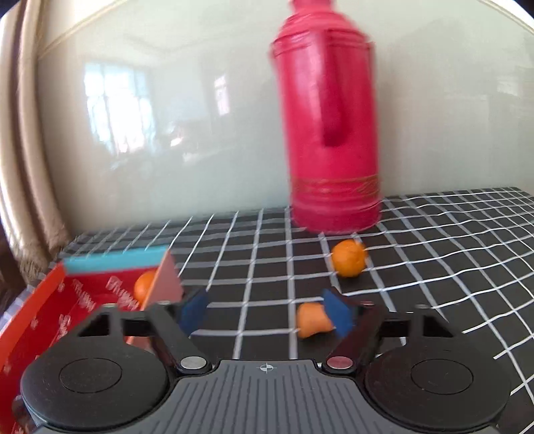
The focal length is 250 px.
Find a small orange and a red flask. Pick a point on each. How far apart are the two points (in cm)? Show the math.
Small orange: at (349, 255), depth ≈ 23.7 cm
Red flask: at (323, 59), depth ≈ 21.8 cm
Difference in the image plane ≈ 21.0 cm
Depth difference = 23.7 - 21.8 = 1.9 cm
Distance = √(difference in the image plane² + depth difference²) = √(21.0² + 1.9²) = 21.1 cm
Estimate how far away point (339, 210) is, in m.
0.328
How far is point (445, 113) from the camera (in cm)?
37.8
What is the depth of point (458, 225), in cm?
30.2
